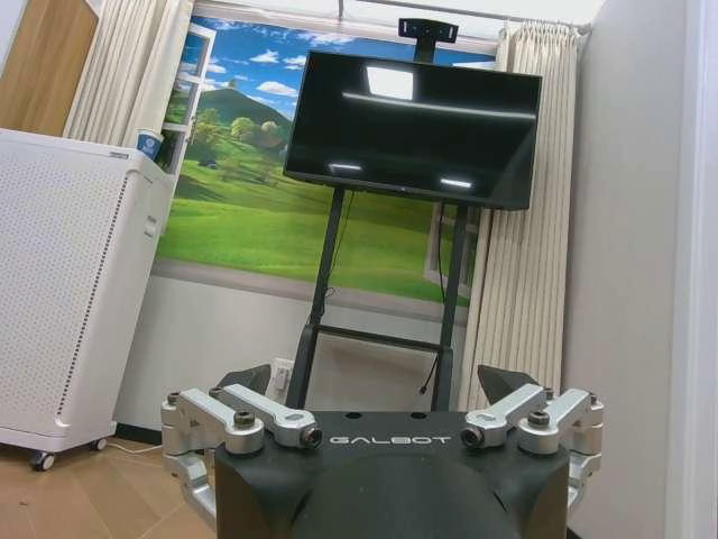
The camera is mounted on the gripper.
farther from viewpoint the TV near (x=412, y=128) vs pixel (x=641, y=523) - The TV near (x=412, y=128).
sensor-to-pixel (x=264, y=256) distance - 1.9 m.
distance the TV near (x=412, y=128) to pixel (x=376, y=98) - 0.2 m.
